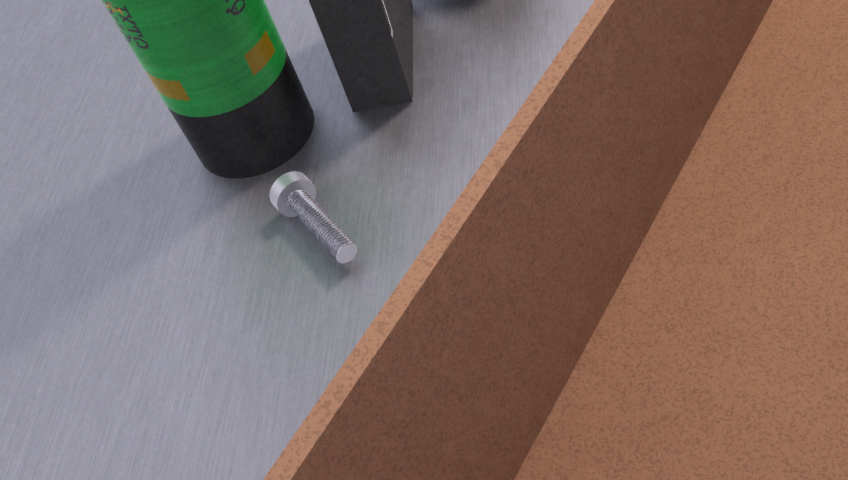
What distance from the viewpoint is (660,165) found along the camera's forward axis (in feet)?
1.04

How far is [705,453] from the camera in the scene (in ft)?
0.88

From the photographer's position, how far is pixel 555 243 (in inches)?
9.78

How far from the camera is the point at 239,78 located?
14.30 inches

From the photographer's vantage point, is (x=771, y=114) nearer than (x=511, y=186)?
No

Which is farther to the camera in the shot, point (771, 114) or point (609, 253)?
point (771, 114)

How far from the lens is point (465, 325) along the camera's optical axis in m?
0.21

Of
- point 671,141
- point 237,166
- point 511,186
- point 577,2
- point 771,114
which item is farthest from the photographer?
point 577,2

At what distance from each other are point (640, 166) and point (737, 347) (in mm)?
69

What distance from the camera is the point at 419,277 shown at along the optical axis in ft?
0.62

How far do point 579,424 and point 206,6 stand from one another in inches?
8.30

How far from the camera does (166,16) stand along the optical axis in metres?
0.33

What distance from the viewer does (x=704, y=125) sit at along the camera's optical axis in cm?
35.3

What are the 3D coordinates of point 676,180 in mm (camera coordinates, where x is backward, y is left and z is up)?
(-340, -100, 23)

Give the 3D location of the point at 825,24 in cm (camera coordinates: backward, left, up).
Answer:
(-37.5, -17.5, 9.4)

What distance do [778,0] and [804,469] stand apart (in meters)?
0.23

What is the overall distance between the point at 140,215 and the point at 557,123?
9.69 inches
